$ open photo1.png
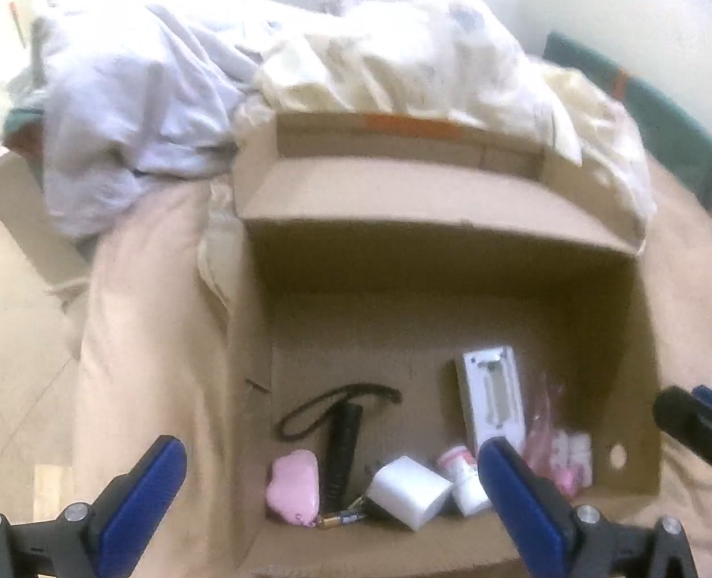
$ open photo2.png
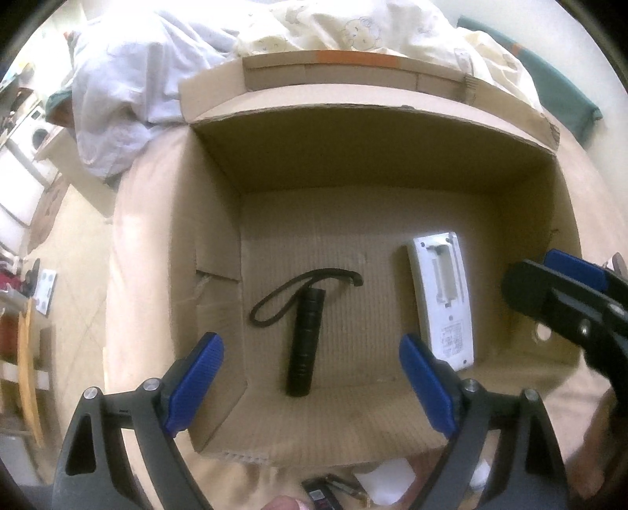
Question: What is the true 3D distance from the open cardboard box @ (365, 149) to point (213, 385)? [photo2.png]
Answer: About 0.178 meters.

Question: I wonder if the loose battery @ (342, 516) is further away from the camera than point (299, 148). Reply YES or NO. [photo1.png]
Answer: NO.

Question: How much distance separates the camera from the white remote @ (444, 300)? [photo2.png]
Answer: About 0.175 meters.

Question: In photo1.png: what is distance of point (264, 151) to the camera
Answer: About 0.257 meters.

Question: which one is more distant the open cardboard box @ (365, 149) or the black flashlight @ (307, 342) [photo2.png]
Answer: The black flashlight.

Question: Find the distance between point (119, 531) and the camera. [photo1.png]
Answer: About 0.053 meters.

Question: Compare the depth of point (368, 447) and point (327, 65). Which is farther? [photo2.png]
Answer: Point (327, 65).

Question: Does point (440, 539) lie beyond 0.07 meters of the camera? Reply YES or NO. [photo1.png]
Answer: YES.

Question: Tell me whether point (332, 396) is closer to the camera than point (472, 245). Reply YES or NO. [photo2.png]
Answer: YES.

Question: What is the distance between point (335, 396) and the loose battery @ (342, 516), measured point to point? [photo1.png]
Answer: About 0.088 meters.

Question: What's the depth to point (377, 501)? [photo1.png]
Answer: About 0.194 meters.

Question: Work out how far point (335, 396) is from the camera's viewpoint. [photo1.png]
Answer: About 0.248 meters.

